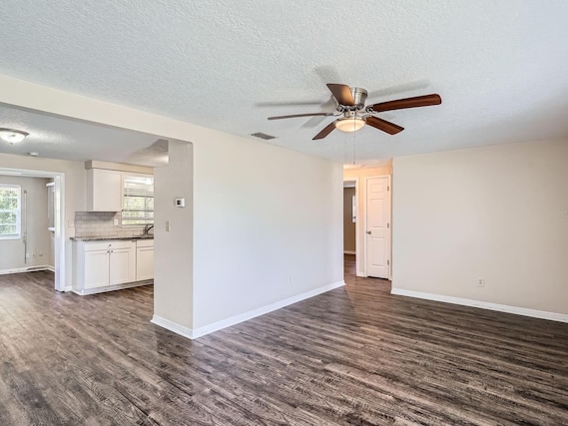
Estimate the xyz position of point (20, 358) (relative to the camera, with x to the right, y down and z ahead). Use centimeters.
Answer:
(-249, 138, 304)

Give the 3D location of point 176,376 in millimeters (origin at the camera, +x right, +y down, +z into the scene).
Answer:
(-902, 1369, 2678)

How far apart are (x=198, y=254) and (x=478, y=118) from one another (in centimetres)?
327

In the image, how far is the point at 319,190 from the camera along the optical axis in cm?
547

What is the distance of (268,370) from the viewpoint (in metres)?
2.77

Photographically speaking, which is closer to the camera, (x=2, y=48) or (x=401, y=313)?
(x=2, y=48)

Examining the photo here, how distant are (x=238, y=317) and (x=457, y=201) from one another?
3.60 metres

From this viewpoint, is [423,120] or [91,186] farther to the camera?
[91,186]

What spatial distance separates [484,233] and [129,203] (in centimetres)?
622

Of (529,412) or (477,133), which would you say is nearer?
(529,412)

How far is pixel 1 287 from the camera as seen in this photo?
586 cm

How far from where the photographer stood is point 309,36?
178cm

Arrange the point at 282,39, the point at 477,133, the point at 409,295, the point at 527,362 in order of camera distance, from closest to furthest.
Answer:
the point at 282,39, the point at 527,362, the point at 477,133, the point at 409,295

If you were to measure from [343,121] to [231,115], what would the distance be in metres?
1.17

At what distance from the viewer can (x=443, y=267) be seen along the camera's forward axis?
16.1ft

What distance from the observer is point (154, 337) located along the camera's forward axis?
3523 mm

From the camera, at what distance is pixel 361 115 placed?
8.69 ft

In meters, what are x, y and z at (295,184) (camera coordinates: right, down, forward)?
(0.19, -0.45, 4.96)

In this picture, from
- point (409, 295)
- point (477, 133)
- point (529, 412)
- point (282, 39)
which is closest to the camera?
point (282, 39)

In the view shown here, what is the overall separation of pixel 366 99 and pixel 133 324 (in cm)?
369

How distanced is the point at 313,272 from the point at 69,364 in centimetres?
347

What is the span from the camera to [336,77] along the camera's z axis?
89.4 inches

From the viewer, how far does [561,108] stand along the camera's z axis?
2.92 meters
